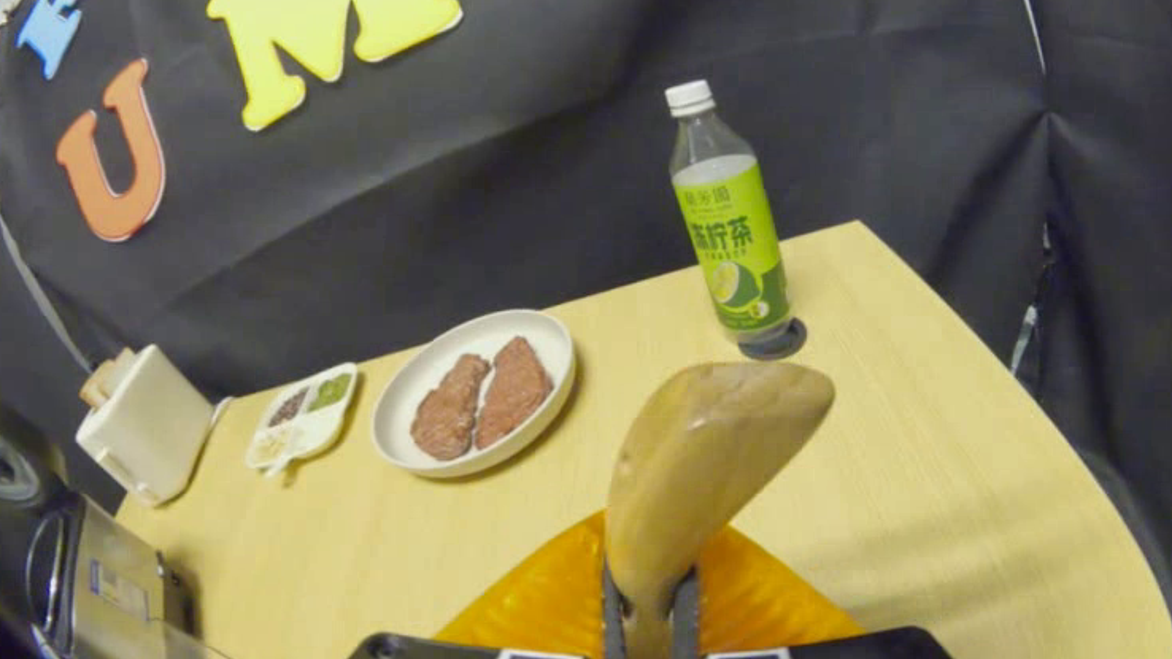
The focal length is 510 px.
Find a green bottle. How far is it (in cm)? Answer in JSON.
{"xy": [718, 178], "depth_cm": 30.9}
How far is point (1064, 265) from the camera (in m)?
0.600
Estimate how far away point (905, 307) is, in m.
0.356
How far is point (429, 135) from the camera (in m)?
0.553
